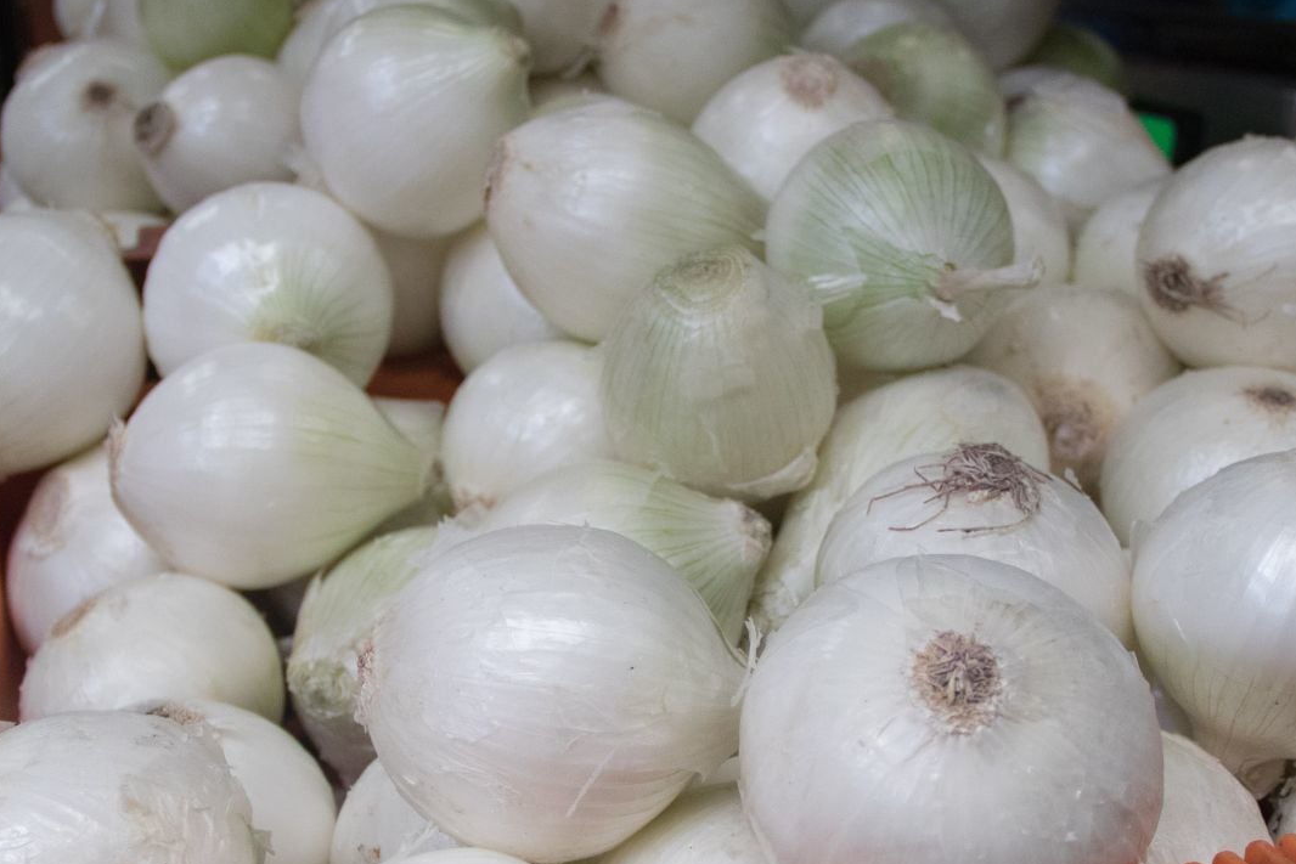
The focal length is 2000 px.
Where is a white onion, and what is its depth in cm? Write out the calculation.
Position in the image: (947, 758)
Edges: (742, 712), (1158, 806)
Span in pixels = √((1158 - 742)² + (806 - 712)²) = 426 px
Actual span ≈ 10.0 cm
Distance = focal length × actual span / span in pixels = 2000 × 10.0 / 426 = 46.9 cm
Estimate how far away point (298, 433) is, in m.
0.564
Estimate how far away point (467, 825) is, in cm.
50.0
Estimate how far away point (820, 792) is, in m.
0.470
